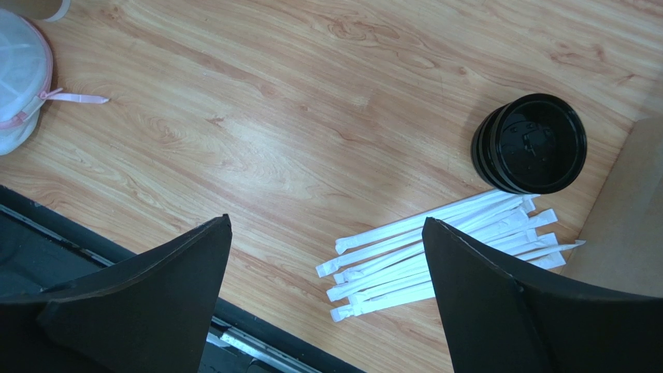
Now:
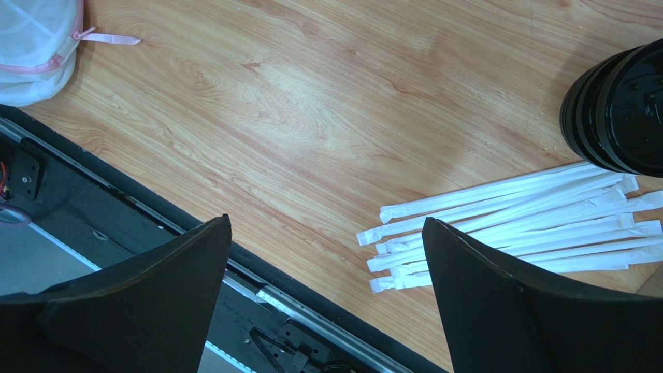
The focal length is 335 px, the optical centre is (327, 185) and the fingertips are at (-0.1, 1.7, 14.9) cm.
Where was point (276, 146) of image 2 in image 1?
[239, 190]
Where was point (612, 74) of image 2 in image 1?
[496, 121]
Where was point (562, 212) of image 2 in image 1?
[484, 232]
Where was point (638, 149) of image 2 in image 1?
[525, 175]
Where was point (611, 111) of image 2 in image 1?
[500, 148]
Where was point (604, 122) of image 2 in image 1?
[497, 156]
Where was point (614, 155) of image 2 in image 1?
[509, 180]
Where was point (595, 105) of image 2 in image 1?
[489, 144]
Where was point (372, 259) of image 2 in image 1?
[331, 289]
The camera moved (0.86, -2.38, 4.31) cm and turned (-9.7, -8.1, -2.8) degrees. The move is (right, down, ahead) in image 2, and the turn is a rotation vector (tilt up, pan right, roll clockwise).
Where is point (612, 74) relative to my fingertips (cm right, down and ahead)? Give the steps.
Same point in image 1: (496, 121)
Lens distortion: small
With the camera's turn undone = (496, 121) rotated by (9.7, 8.1, 2.8) degrees = (576, 62)
Shift in x = 576 - 612 = -36 px
Pixels from centre = 576 - 327 = 249 px
Depth = (focal length * move right - pixels from centre * move ahead) / shift = (335 * 0.86 - 249 * 4.31) / (-36) = (288.1 - 1073.19) / (-36) = -785.09 / (-36) = 21.8 cm
Right of the camera ≈ 18.8 cm
Down from the camera ≈ -7.2 cm
From the fingertips = (right, down, depth) - fingertips = (18.8, -7.2, 21.8) - (-0.1, 1.7, 14.9) = (18.9, -8.9, 6.9) cm
Would closing now pinch that exact spot? no
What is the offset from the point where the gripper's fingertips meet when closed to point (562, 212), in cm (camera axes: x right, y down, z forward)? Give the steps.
Same point in image 1: (484, 232)
Lens distortion: small
With the camera's turn undone = (484, 232) rotated by (9.7, 8.1, 2.8) degrees = (543, 186)
Shift in y = 186 - 212 = -26 px
Pixels from centre = 186 - 185 = 1 px
Depth = (focal length * move down - pixels from centre * move ahead) / shift = (335 * (-2.38) - 1 * 4.31) / (-26) = (-797.3 - 4.31) / (-26) = -801.61 / (-26) = 30.8 cm
Right of the camera ≈ 21.9 cm
Down from the camera ≈ 2.5 cm
From the fingertips = (right, down, depth) - fingertips = (21.9, 2.5, 30.8) - (-0.1, 1.7, 14.9) = (22.0, 0.8, 15.9) cm
Would closing now pinch that exact spot? no
